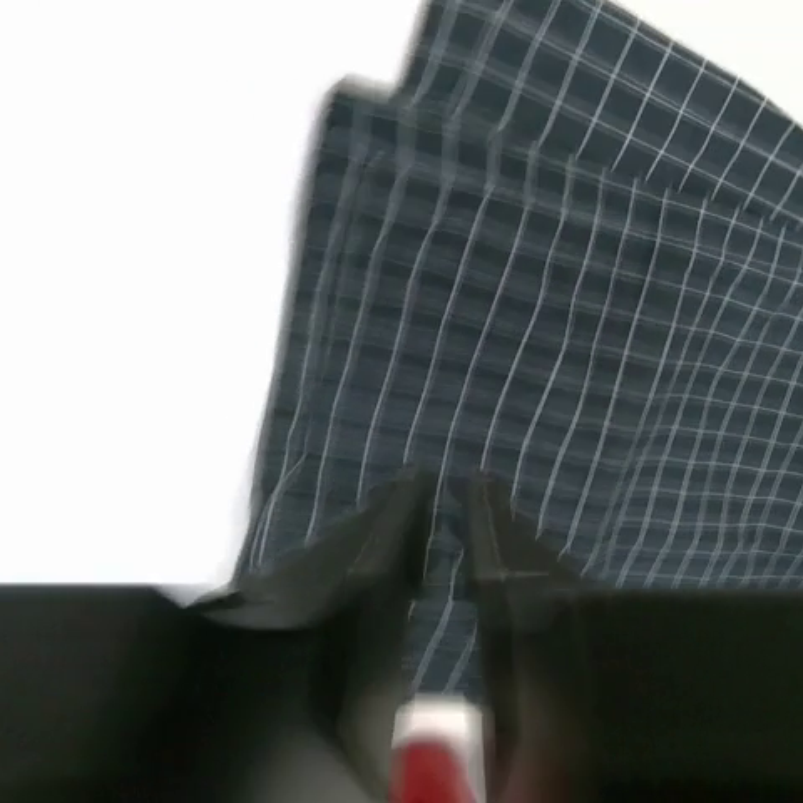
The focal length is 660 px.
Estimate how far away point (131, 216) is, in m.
0.218
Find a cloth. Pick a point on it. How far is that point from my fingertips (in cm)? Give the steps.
Where the fingertips would meet: pixel (441, 481), depth ≈ 14.9 cm
Cloth: pixel (593, 280), depth ≈ 27.3 cm
Forward = object depth − fingertip depth = 27.3 − 14.9 = 12.4 cm
Right of the fingertips ≈ 5.8 cm
Down from the fingertips ≈ -6.9 cm
Straight-line distance = √(forward² + right² + down²) = √(12.4² + 5.8² + (-6.9)²) = 15.3 cm
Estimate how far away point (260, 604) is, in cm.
7.1
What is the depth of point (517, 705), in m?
0.042
